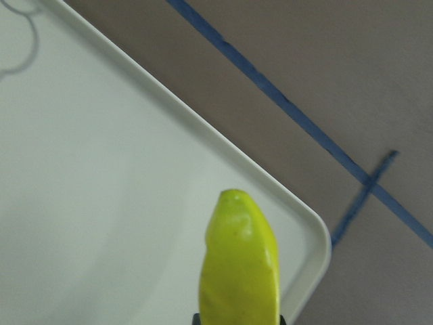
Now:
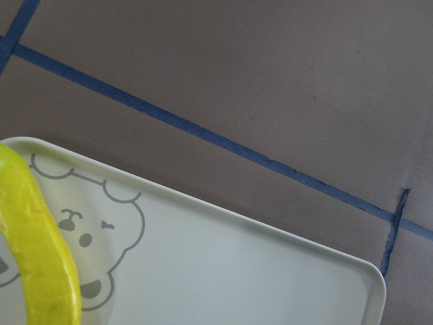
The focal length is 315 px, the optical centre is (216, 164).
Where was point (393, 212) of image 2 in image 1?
[368, 172]
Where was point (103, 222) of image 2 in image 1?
out of view
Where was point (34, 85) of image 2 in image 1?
out of view
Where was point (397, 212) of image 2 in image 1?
[373, 175]
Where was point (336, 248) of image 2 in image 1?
[281, 185]
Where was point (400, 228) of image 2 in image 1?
[371, 194]
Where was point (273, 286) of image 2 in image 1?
[186, 197]
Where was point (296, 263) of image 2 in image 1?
[224, 182]
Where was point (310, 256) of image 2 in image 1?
[244, 180]
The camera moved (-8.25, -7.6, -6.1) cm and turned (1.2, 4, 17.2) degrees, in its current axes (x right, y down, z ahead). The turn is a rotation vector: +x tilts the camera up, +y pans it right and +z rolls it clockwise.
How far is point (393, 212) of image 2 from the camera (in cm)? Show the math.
In image 1: (368, 172)
Lens distortion: small
Without the rotation = (368, 172) rotated by (-1.2, -4, -17.2) degrees = (339, 137)
Shift in y = 137 − 212 = -75 px
Pixels from centre = 137 − 164 = -27 px
Depth = (focal length × move down − pixels from centre × move ahead) ÷ shift = (315 × (-7.6) − (-27) × (-6.1)) ÷ (-75) = (-2394 − 164.7) ÷ (-75) = -2558.7 ÷ (-75) = 34.1 cm
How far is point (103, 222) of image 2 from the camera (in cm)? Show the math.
In image 1: out of view, so can't triangulate
Depth ≈ 25.1 cm
